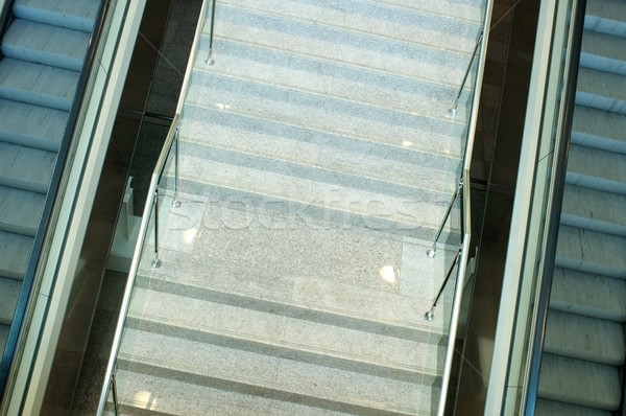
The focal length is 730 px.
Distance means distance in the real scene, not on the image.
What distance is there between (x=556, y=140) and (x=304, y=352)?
7.84 feet

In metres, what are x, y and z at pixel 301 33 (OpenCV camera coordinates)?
(-0.11, -1.53, 6.46)

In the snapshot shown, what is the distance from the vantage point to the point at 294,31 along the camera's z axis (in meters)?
6.46

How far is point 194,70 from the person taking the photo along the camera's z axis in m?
5.73

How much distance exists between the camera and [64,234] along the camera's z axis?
4949mm

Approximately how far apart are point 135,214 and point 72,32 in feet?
7.52

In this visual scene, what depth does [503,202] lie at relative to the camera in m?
6.04

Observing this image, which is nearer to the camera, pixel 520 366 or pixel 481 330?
pixel 520 366

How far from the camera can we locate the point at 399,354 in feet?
18.2

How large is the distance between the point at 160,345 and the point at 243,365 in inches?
25.2

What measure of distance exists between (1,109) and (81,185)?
1049 mm

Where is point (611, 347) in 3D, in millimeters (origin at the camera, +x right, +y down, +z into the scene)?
(2213, 1031, 5438)

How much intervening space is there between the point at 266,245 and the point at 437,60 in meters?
2.23

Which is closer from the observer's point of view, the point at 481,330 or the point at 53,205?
the point at 53,205

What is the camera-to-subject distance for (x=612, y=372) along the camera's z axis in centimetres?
541

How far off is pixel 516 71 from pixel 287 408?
11.2 ft

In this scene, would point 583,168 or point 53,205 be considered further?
point 583,168

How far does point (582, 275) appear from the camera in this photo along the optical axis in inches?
220

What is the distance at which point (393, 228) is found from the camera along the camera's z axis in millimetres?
5852

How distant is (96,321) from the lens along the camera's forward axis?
701 cm

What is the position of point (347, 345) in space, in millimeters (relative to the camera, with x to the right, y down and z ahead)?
(266, 1043, 5586)
